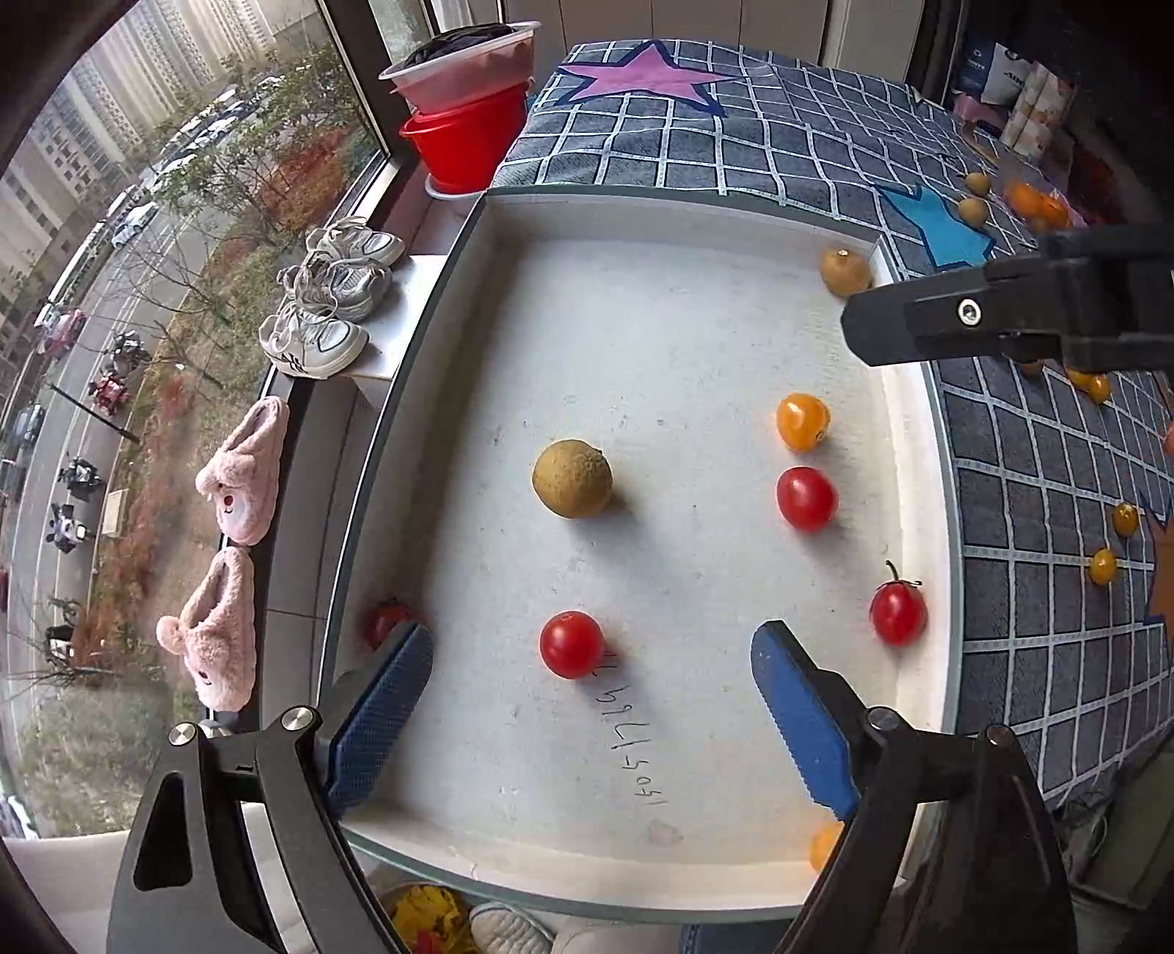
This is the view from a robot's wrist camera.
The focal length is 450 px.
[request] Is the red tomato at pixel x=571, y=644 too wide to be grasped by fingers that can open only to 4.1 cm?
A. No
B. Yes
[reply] A. No
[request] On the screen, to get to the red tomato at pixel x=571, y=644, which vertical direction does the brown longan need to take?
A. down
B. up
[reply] A. down
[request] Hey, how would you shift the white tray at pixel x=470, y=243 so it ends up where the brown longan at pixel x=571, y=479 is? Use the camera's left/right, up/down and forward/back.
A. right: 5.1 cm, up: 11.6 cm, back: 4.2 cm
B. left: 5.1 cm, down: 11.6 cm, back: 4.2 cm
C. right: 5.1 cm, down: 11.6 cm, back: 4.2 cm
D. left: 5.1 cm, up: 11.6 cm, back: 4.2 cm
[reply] C. right: 5.1 cm, down: 11.6 cm, back: 4.2 cm
